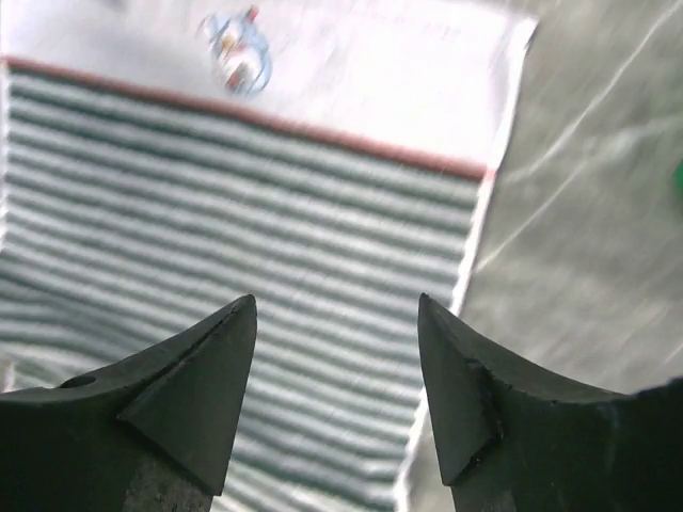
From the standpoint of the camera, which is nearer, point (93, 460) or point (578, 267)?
point (93, 460)

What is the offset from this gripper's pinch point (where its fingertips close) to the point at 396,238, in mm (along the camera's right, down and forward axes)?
(35, -29, 124)

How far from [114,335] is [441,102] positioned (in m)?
0.302

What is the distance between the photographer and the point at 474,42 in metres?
0.238

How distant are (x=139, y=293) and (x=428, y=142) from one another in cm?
24.1

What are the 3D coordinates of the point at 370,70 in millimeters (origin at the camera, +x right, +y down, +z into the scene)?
(12, -111, 251)

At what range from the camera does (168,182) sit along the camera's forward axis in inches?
11.56

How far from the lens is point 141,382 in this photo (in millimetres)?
74

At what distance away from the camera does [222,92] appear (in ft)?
0.889

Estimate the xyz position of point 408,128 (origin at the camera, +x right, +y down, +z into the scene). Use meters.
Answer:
(0.035, -0.077, 0.256)

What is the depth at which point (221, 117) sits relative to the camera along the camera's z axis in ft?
0.903

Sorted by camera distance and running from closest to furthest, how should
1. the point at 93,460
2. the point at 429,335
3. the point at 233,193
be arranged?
the point at 93,460 → the point at 429,335 → the point at 233,193

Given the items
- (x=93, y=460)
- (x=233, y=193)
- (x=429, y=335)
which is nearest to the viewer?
(x=93, y=460)

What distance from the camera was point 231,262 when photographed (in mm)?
300

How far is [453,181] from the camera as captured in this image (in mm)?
258

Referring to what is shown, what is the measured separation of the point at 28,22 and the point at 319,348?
0.301 meters

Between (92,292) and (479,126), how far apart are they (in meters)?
0.311

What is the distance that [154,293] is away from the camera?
0.318 metres

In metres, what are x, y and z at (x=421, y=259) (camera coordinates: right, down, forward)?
(0.046, 0.003, 0.274)

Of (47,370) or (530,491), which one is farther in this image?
(47,370)

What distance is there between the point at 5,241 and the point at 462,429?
1.283 ft

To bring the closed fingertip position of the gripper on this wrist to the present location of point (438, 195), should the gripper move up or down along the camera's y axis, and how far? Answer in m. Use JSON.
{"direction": "up", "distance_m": 0.055}

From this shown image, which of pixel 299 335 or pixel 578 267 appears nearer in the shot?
pixel 578 267

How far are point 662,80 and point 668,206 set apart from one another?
0.229ft

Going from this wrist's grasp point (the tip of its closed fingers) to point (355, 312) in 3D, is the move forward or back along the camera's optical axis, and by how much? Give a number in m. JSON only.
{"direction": "forward", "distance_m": 0.142}

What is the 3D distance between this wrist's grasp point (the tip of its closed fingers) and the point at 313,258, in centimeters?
14.0

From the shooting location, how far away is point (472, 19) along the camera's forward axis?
23.5 cm
